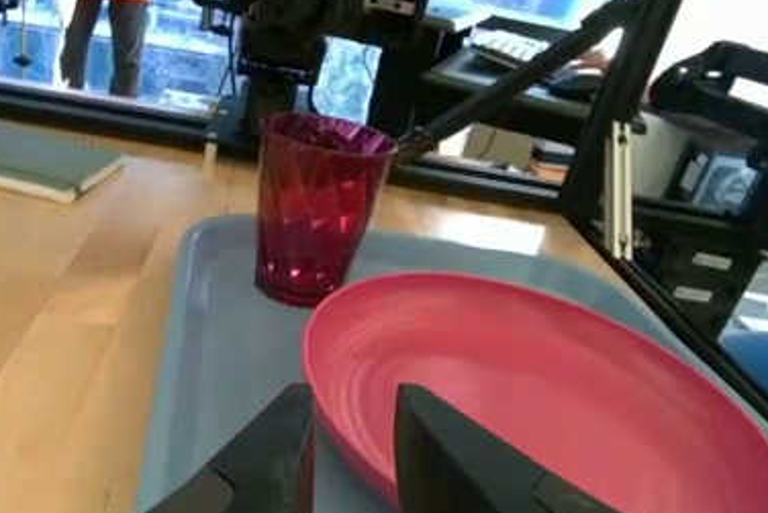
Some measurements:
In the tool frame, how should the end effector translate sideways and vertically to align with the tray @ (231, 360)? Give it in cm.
Left by 5 centimetres; down by 12 centimetres.
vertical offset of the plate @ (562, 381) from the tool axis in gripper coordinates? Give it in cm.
Down by 15 centimetres.
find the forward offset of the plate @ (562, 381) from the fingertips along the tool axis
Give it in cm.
30 centimetres.
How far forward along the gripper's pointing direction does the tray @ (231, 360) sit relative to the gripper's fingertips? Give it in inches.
11 inches.
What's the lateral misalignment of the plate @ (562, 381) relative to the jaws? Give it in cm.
Right by 17 centimetres.
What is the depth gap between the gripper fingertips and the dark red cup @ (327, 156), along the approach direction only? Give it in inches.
12 inches.
